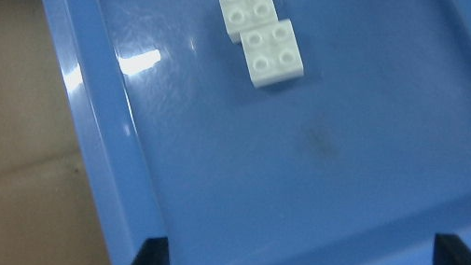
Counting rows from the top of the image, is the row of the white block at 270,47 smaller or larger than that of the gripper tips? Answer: Smaller
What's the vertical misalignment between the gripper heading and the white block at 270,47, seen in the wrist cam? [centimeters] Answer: Up: 7.5 cm
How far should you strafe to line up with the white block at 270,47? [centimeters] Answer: Left: 1.1 cm
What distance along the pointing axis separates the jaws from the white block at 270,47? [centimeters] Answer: 10.6 cm
